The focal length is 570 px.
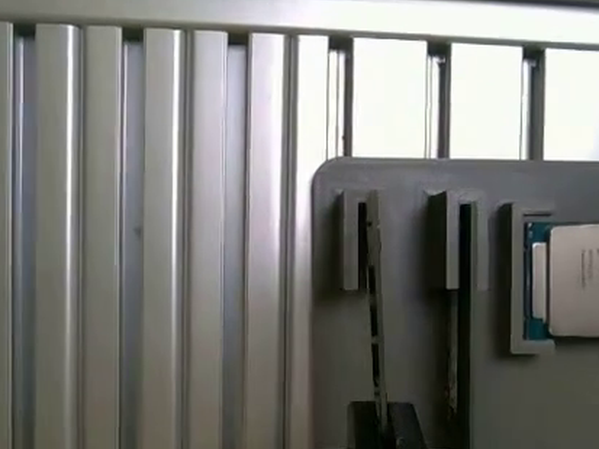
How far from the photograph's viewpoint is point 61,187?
0.229 metres

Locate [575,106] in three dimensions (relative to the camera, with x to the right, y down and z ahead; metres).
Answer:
(0.114, -0.049, 0.233)

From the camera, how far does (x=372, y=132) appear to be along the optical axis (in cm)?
23.0

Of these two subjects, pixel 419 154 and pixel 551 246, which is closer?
pixel 551 246

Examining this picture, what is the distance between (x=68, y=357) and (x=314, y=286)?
0.099 meters

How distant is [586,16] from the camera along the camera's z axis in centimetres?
23.7

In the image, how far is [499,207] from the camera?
0.219 m

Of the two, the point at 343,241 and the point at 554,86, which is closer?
the point at 343,241

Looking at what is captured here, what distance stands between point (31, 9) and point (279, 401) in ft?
0.594

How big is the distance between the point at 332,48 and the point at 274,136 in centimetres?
4.3

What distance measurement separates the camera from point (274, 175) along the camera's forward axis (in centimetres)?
22.9

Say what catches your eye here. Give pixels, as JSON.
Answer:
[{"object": "ram", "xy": [376, 300]}]

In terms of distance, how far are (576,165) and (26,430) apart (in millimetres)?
241

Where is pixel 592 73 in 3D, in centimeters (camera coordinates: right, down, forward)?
(12.2, -6.3, 23.4)

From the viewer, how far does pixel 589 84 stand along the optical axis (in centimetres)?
23.4

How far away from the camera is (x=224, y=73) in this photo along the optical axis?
0.233 m

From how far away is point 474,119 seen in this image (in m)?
0.232
